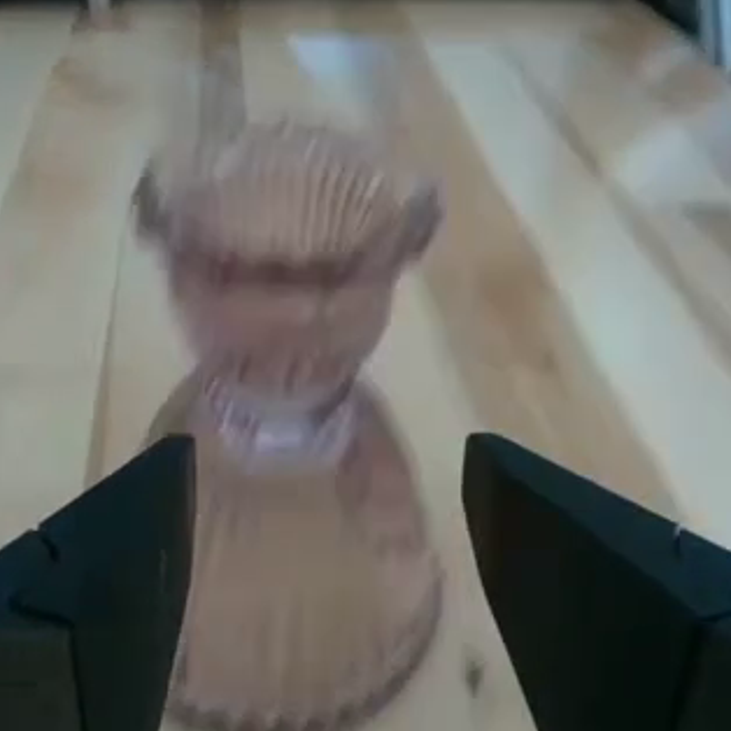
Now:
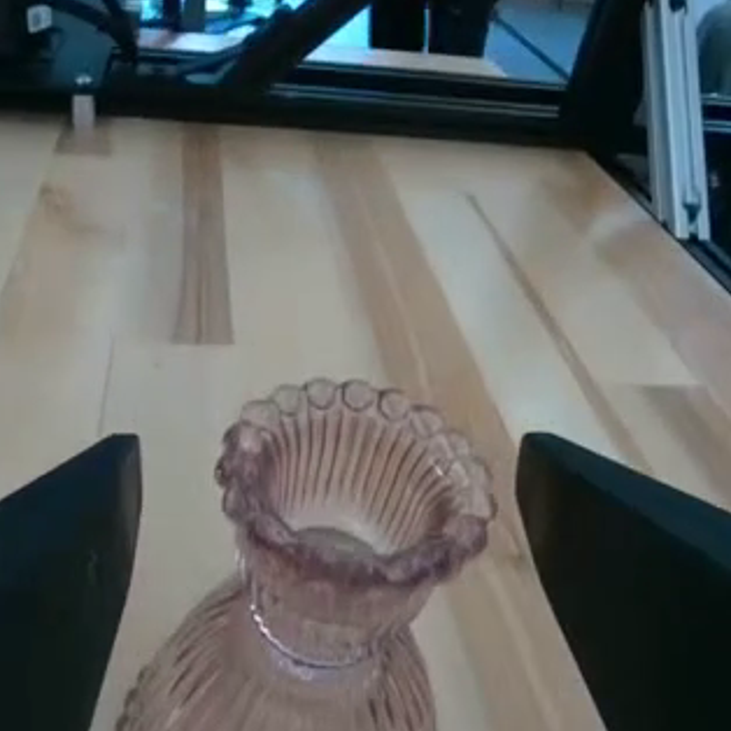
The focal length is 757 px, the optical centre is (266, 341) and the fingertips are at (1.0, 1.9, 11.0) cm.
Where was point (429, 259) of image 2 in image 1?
[460, 108]
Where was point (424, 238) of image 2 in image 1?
[455, 89]
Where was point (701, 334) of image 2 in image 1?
out of view
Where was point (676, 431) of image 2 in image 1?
[720, 246]
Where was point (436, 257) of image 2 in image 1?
[468, 105]
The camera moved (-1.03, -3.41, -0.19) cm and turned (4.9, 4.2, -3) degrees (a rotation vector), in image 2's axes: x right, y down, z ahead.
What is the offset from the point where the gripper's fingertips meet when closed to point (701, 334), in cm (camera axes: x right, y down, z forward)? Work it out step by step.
In image 1: out of view, so can't triangulate
Depth ≈ 31.4 cm
Right of the camera ≈ 18.3 cm
Down from the camera ≈ -0.3 cm
Offset = (right, down, depth) − fingertips = (18.3, -0.3, 31.4) − (1.0, 1.9, 11.0) = (17.3, -2.2, 20.4) cm
Between the fingers? no
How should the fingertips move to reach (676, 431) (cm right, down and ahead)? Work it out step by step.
In image 1: (720, 246)
Lens distortion: small
Without the rotation = (720, 246) rotated by (-4.9, -4.2, 3) degrees = (648, 335)
Shift in y = 335 − 431 = -96 px
Pixels from centre = 335 − 341 = -6 px
Depth = (focal length × move down − pixels from centre × move ahead) ÷ shift = (757 × (-3.41) − (-6) × (-0.19)) ÷ (-96) = (-2581.37 − 1.14) ÷ (-96) = -2582.51 ÷ (-96) = 26.9 cm
Right of the camera = (x − centre x) × depth ÷ focal length = (676 − 266) × 26.9 ÷ 757 = 14.6 cm
Down from the camera = (y − centre y) × depth ÷ focal length = (431 − 341) × 26.9 ÷ 757 = 3.2 cm
Offset = (right, down, depth) − fingertips = (14.6, 3.2, 26.9) − (1.0, 1.9, 11.0) = (13.6, 1.3, 15.9) cm
Between the fingers? no
